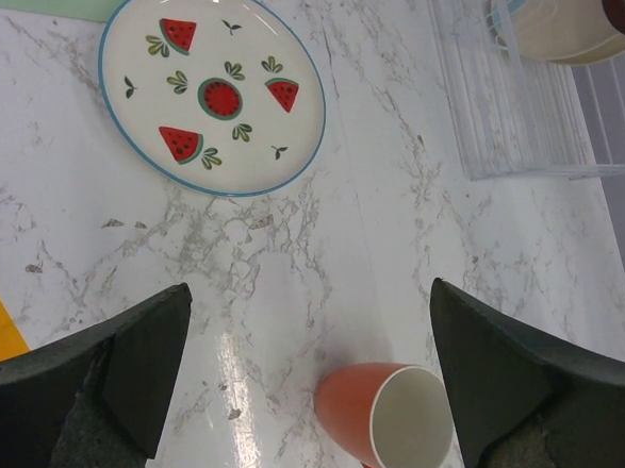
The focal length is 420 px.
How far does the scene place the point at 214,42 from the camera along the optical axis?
0.392 meters

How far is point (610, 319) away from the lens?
0.637 m

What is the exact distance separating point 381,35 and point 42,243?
1.419 feet

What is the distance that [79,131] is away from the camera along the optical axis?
1.074 ft

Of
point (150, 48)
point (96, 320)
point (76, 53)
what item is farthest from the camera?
point (150, 48)

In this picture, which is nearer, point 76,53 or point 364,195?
point 76,53

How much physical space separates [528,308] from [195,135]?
1.534 feet

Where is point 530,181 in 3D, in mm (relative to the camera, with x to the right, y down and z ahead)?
(318, -77, 604)

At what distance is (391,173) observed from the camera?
1.561ft

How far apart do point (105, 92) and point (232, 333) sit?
21.9cm

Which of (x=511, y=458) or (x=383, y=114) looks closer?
(x=511, y=458)

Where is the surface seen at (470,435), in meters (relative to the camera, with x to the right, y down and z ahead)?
(0.042, 0.054, 0.110)

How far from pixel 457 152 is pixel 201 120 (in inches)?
12.99

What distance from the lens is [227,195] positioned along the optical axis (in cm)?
35.4

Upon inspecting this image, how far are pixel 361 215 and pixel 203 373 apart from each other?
22.1 centimetres

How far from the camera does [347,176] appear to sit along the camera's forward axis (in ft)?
1.461

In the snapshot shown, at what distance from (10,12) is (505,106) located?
59.0 centimetres

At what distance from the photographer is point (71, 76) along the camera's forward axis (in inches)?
13.10

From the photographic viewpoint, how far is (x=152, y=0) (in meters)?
0.362

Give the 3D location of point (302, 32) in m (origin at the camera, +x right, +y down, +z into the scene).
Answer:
(-0.010, -0.220, 0.455)

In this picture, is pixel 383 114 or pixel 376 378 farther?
pixel 383 114

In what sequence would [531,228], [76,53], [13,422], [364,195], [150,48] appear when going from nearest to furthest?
[13,422] → [76,53] → [150,48] → [364,195] → [531,228]

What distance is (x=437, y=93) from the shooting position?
21.30 inches
